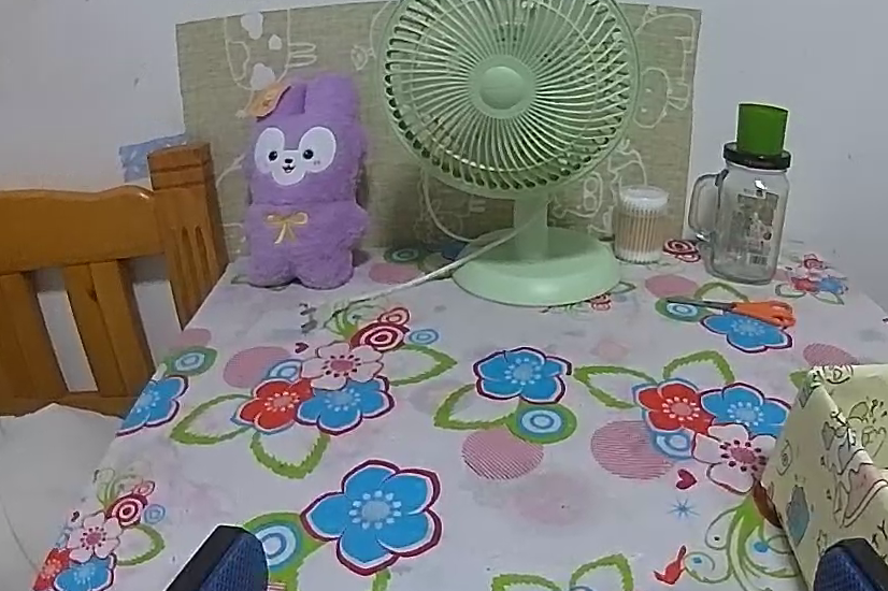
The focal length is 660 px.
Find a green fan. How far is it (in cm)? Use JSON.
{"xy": [507, 60], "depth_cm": 48.0}
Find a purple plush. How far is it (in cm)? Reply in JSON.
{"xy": [311, 143], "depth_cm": 62.6}
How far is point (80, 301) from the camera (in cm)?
70.5
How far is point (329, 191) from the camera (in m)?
0.634
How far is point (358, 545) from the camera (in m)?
0.358
